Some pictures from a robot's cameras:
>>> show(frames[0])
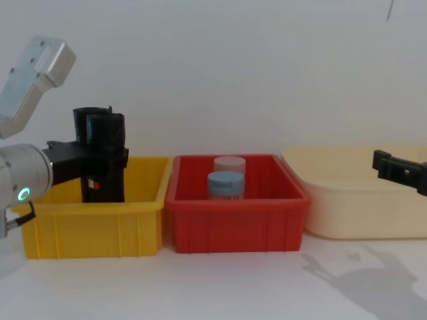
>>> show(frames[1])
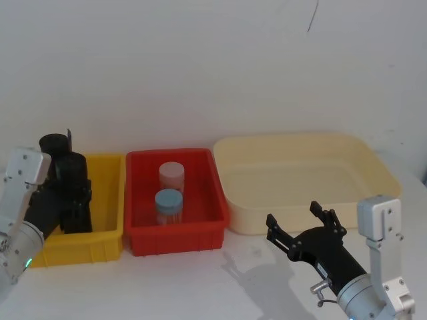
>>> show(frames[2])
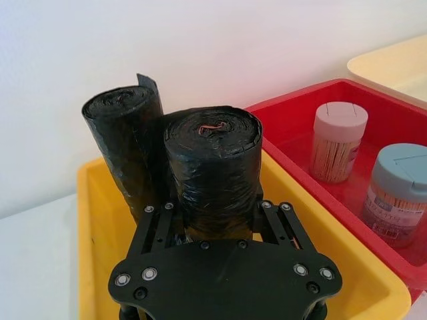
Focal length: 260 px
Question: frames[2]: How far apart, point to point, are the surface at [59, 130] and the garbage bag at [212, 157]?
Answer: ~0.265m

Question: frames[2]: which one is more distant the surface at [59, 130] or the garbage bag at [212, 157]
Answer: the surface at [59, 130]

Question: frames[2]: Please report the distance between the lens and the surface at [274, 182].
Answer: ~0.253m

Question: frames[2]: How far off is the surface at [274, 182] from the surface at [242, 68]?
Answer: ~0.189m

